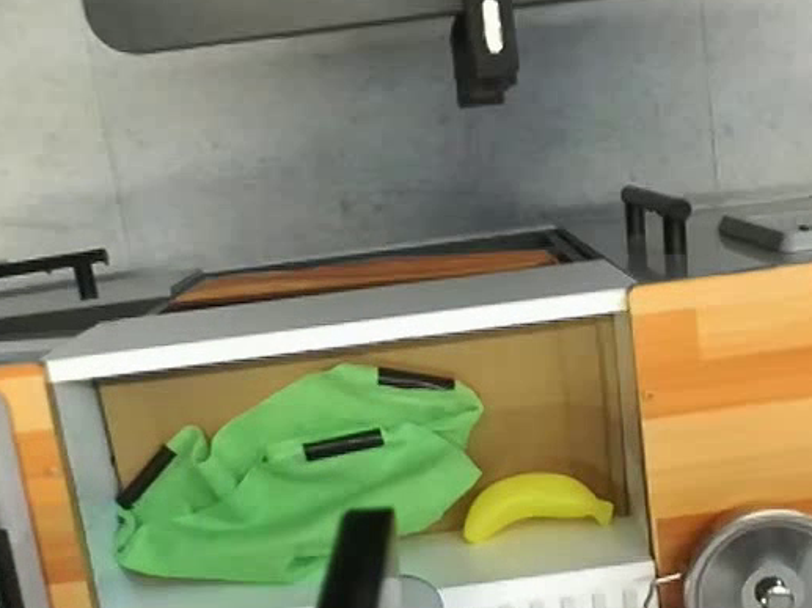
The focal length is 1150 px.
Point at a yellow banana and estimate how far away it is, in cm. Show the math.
Pixel: (530, 494)
Opposite edges: (467, 513), (593, 494)
Size in pixels = √((593 − 467)² + (513 − 494)²) = 127 px
True size ≈ 8.2 cm
Distance = focal length × true size ÷ size in pixels = 1150 × 8.2 ÷ 127 = 74.3 cm
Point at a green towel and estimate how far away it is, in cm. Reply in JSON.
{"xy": [237, 514], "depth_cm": 73.3}
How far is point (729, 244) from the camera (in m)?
0.799
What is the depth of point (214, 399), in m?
0.729
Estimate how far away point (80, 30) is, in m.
1.140
